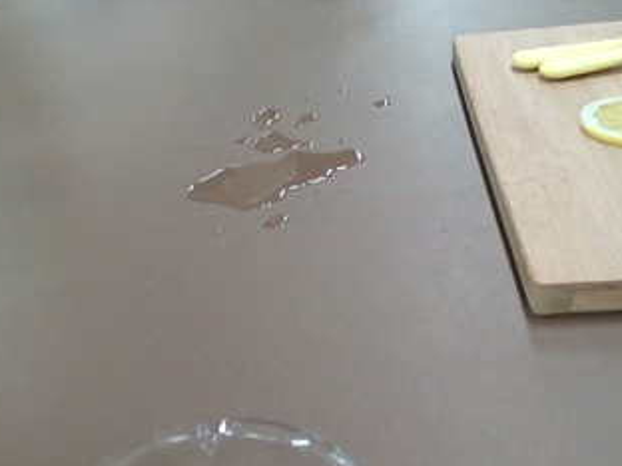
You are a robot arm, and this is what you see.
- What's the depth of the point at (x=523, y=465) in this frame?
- About 0.255 m
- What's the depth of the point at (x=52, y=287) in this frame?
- About 0.385 m
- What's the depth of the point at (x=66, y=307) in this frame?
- About 0.367 m
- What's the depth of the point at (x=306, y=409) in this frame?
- About 0.289 m
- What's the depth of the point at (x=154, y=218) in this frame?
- About 0.437 m
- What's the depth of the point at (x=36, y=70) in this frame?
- About 0.696 m
